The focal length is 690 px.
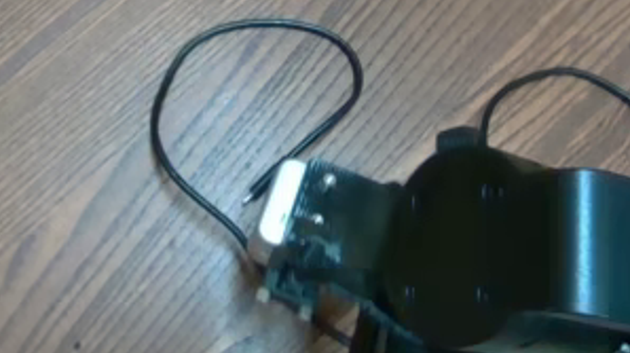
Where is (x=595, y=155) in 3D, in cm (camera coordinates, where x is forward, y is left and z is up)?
(44.5, -17.6, 1.4)

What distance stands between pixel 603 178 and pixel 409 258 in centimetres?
5.9

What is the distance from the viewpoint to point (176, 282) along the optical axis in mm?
394

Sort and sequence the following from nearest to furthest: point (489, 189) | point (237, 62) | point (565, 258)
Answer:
point (565, 258) < point (489, 189) < point (237, 62)

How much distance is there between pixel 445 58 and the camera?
446mm

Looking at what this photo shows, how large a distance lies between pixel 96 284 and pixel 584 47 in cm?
34.4

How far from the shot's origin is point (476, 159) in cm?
19.2

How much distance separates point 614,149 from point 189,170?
26.9 cm

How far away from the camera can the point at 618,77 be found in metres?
0.46

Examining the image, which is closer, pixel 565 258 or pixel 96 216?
pixel 565 258

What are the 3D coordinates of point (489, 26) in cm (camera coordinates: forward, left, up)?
(45.5, -11.4, 9.9)

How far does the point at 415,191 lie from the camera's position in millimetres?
209

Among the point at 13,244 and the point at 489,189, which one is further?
the point at 13,244

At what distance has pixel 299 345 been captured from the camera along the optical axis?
0.40m

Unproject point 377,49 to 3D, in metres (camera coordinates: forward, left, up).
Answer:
(0.441, -0.039, 0.082)

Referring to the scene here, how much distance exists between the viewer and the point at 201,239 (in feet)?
1.32

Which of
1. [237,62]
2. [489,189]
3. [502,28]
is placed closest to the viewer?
[489,189]

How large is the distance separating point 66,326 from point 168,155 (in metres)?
0.11

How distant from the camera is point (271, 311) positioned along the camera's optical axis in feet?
1.31

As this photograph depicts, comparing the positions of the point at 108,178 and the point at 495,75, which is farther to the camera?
the point at 495,75

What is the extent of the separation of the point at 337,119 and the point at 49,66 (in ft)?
0.59

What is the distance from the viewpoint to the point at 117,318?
38.6cm

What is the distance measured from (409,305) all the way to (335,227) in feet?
0.23
